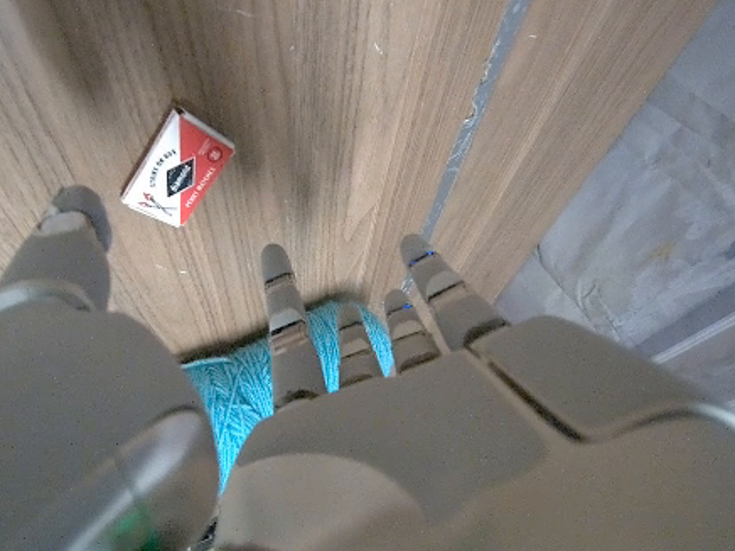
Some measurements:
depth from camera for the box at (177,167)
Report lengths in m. 0.180 m.
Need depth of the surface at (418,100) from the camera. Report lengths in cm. 26.8 cm or so.
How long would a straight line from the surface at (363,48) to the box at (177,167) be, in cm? I'd say 11.9 cm.
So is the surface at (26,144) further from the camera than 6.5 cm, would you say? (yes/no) yes
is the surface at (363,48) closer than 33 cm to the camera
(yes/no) yes
